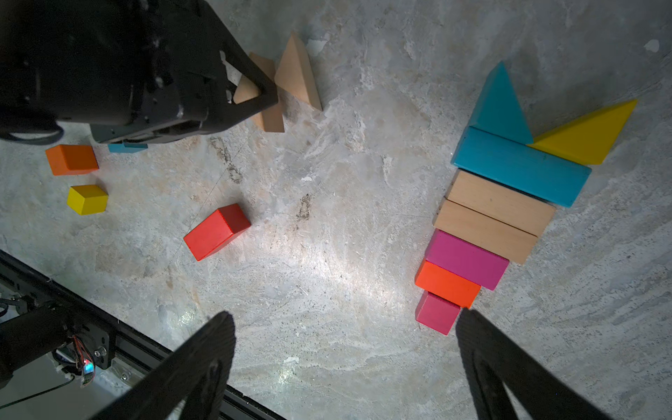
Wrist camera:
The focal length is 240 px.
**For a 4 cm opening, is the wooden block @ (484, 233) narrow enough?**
yes

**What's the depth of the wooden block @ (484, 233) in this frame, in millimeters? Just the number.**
196

